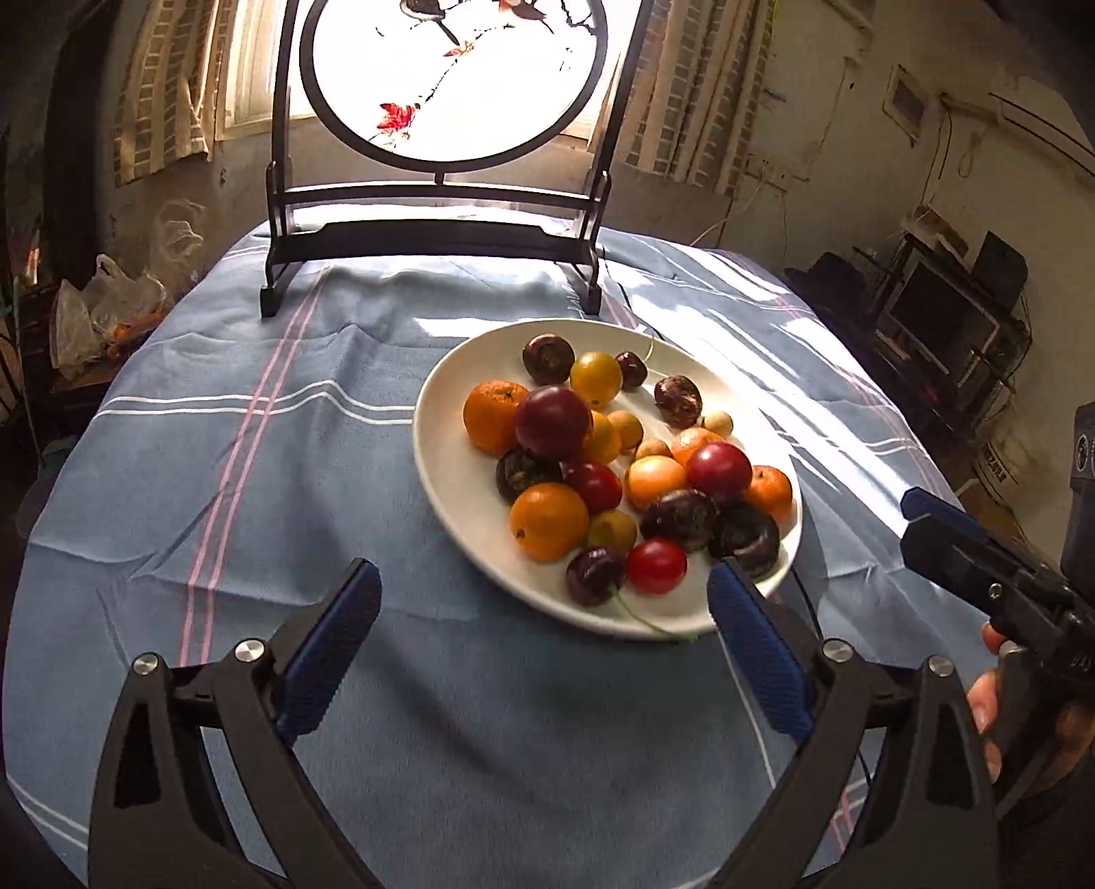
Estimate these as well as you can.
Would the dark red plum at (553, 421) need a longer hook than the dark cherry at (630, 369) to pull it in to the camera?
no
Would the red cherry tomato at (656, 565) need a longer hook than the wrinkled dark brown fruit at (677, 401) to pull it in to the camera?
no
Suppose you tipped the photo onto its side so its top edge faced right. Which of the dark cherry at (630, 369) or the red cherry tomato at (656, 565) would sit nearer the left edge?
the red cherry tomato
